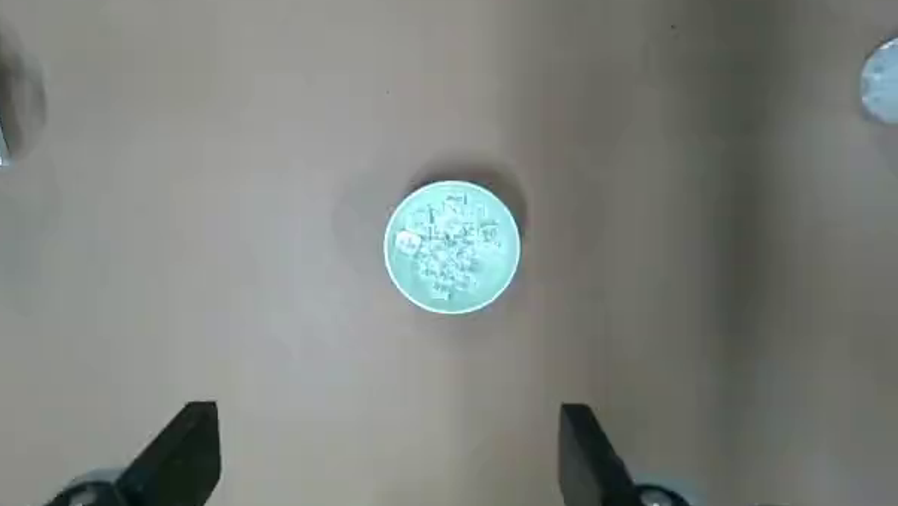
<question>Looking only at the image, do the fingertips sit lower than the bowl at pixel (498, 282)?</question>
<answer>yes</answer>
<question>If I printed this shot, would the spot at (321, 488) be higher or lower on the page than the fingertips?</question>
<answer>lower</answer>
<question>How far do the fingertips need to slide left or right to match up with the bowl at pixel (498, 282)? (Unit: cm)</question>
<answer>7.9 right</answer>
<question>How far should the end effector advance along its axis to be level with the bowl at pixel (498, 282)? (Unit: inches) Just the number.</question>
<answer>17.2</answer>
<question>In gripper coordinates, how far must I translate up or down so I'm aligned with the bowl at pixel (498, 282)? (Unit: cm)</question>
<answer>6.5 down</answer>
